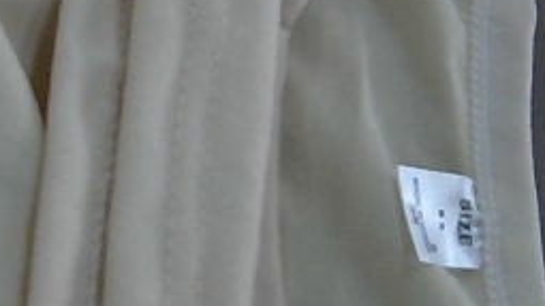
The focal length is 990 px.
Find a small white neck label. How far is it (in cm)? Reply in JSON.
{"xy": [437, 200], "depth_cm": 21.0}
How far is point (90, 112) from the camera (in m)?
0.186
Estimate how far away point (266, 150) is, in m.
0.192
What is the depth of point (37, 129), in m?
0.182
